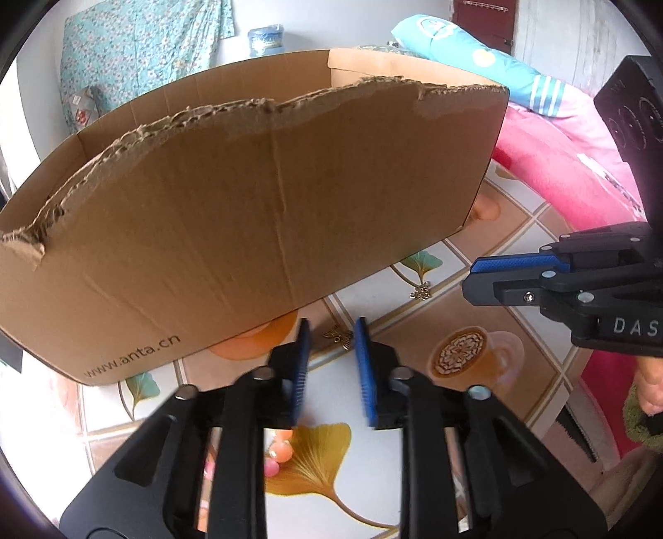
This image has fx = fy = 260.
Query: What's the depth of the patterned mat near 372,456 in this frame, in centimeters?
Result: 8.9
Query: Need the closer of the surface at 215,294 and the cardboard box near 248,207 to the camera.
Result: cardboard box near 248,207
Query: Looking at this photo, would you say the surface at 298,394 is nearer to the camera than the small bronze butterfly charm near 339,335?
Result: yes
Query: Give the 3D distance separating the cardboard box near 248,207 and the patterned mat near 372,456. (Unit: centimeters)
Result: 11.4
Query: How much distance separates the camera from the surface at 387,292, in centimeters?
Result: 14.7
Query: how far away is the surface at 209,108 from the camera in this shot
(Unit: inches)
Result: 1.9
